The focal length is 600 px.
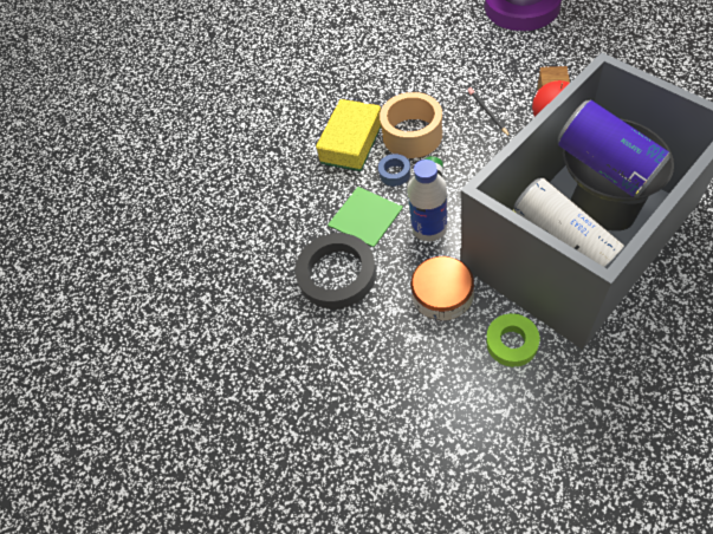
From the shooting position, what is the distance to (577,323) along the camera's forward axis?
0.713m

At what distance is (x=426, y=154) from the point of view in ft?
3.133

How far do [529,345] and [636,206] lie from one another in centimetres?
23.9

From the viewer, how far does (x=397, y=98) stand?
0.965 meters

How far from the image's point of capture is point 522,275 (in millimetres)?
732

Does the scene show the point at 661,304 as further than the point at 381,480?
Yes

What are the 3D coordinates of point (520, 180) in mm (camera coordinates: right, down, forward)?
(221, -116, 793)

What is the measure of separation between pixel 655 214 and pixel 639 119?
0.222 m

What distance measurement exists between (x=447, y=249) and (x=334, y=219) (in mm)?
178

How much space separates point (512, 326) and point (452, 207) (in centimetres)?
22.0

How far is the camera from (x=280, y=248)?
90.0 cm

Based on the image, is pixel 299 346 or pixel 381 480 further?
pixel 299 346

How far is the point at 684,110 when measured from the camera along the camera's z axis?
0.738 meters

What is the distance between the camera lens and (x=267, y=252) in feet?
2.953

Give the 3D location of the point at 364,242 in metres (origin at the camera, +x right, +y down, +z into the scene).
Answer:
(0.012, -0.034, 0.855)

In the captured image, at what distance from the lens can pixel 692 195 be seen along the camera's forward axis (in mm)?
721
